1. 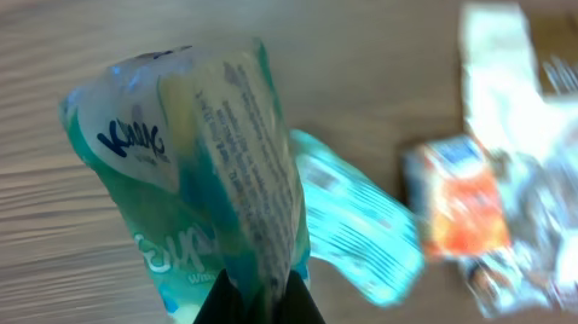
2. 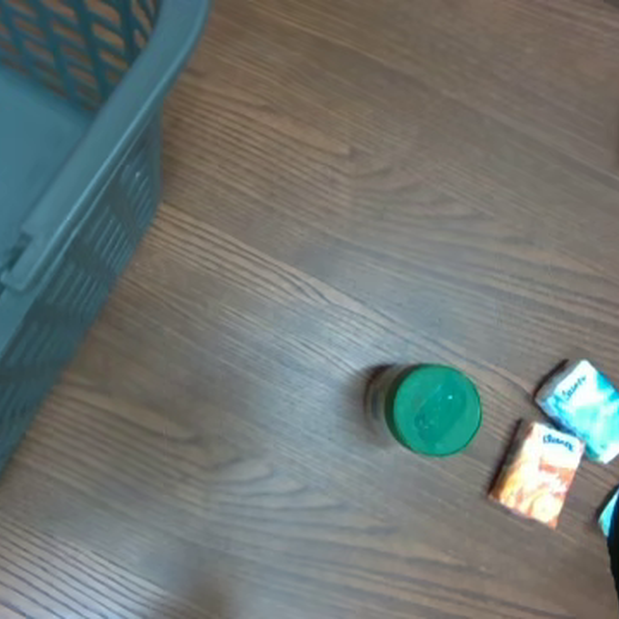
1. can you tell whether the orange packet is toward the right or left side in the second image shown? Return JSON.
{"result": "right"}
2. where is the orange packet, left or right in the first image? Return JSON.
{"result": "right"}
